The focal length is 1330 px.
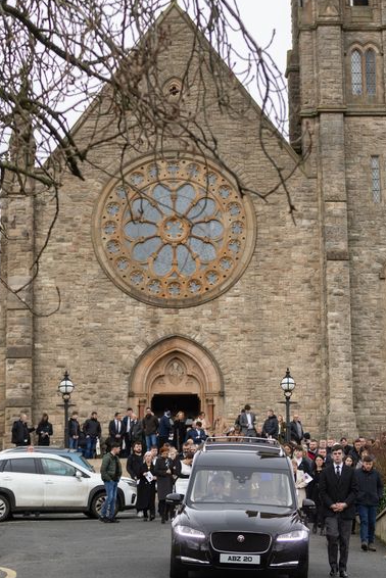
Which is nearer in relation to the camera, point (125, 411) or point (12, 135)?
point (12, 135)

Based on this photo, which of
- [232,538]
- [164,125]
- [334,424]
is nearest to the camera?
[164,125]

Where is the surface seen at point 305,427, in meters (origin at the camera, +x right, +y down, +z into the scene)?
(3.18, 3.90, 37.62)

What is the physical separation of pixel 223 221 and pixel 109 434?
313 inches

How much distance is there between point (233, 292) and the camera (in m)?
38.7

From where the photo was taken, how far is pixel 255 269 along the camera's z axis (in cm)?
3882

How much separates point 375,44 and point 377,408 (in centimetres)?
1104

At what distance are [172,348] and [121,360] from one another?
1549 mm

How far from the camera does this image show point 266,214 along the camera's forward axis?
128 feet

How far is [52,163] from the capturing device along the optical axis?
10.4 meters

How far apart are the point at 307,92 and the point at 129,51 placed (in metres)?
31.2

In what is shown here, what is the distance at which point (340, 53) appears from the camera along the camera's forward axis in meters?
39.4

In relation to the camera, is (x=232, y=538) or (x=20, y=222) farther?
(x=20, y=222)

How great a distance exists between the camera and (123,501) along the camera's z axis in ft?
91.2

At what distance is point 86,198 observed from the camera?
128 ft

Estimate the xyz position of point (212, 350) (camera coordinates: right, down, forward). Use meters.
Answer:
(0.57, 1.78, 38.35)

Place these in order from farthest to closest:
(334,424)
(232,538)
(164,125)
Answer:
1. (334,424)
2. (232,538)
3. (164,125)

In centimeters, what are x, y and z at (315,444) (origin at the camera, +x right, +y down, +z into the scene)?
(271, 346, 2964)

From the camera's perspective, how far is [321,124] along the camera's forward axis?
38.7 m

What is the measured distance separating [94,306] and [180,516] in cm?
2196

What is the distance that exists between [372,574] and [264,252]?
21.4 meters

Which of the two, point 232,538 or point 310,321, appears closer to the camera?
point 232,538

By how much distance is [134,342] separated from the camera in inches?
1506
